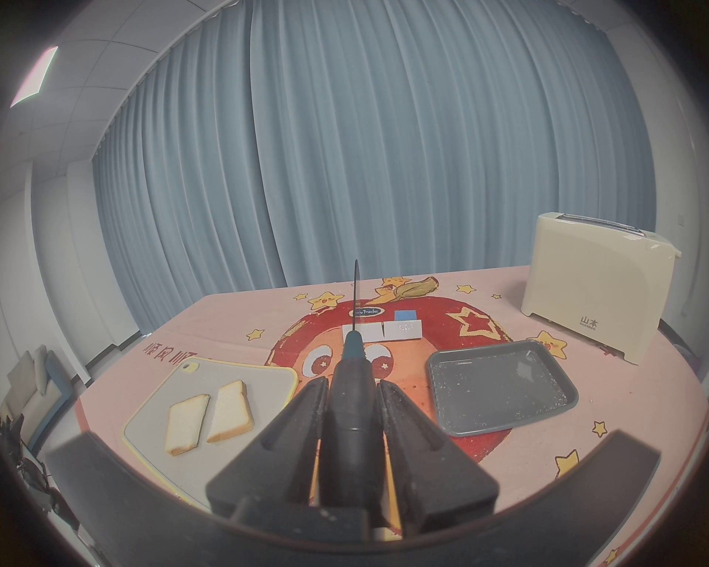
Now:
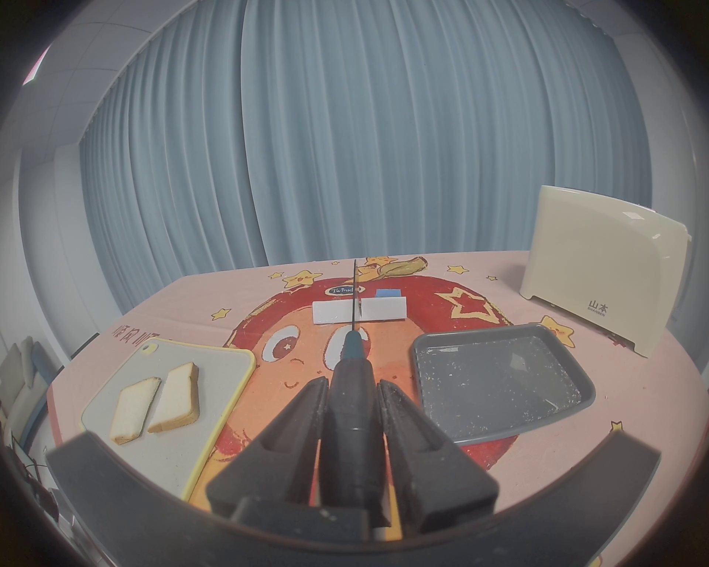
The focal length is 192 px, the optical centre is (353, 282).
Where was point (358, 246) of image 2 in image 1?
[371, 262]
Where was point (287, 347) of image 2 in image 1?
[323, 364]
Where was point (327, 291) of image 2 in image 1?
[351, 313]
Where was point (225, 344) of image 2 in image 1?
[266, 363]
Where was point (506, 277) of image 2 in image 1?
[509, 294]
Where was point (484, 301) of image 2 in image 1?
[488, 320]
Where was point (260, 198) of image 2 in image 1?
[276, 218]
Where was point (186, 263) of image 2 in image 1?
[205, 282]
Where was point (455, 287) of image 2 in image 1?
[464, 306]
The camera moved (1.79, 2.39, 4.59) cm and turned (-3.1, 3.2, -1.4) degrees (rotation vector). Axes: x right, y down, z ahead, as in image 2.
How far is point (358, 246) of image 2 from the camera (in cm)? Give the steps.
Same point in image 1: (371, 262)
Lens distortion: small
With the camera's turn undone = (371, 262) rotated by (3.1, -3.2, 1.4) degrees = (361, 252)
Shift in y = 252 - 246 = 6 px, too small to triangulate
Depth by eye ≈ 97.1 cm
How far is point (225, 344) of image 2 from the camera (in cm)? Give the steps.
Same point in image 1: (266, 363)
Lens distortion: too large to triangulate
Depth by eye ≈ 21.8 cm
